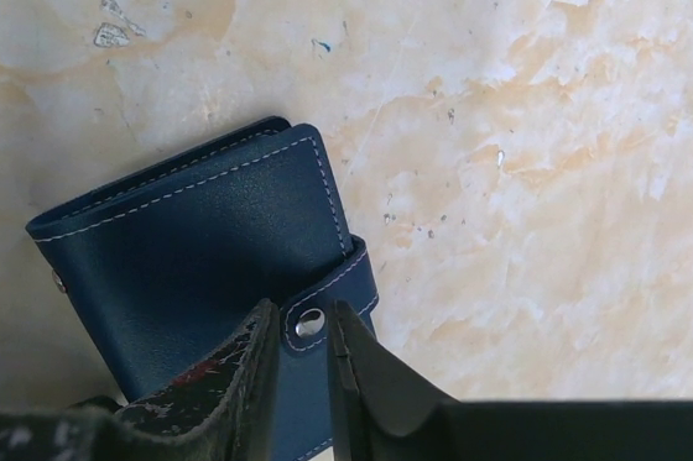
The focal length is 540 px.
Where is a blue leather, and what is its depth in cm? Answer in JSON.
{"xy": [214, 232], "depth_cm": 14.1}
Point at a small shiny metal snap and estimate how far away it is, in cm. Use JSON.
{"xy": [312, 319], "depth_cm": 15.8}
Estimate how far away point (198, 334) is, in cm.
14.8
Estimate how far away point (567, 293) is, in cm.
24.2
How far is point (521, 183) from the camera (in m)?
0.209
